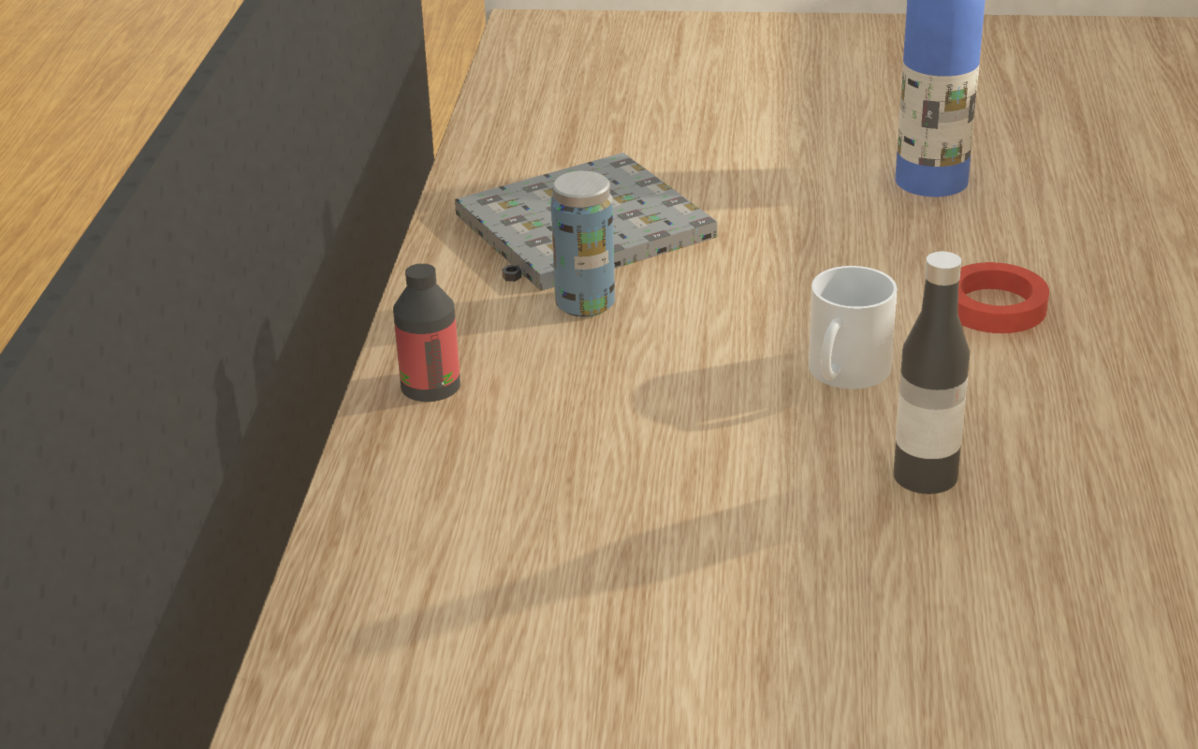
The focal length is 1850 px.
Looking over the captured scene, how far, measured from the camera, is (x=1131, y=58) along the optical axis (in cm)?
253.3

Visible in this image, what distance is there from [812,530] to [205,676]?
61.3cm

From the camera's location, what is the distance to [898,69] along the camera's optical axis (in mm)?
2521

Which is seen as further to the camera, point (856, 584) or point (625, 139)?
point (625, 139)

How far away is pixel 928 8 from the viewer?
208.6 centimetres

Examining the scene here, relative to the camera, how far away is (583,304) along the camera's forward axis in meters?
1.977

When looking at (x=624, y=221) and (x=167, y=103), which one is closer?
(x=624, y=221)

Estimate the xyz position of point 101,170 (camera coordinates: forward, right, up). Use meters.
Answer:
(4.078, -1.098, 0.449)

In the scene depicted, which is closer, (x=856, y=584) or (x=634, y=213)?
(x=856, y=584)

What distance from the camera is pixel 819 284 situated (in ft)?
6.130

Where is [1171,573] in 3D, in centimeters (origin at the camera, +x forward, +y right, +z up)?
(160.3, 49.7, -17.3)

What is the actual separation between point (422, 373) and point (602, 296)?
240 mm

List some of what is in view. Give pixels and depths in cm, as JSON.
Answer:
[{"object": "bottle", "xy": [933, 385], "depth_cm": 164.4}]

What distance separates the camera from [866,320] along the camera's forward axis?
5.964 feet

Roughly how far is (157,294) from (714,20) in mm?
1274

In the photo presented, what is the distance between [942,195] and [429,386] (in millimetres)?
715

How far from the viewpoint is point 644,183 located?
220.7cm

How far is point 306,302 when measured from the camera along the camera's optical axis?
2.148 m
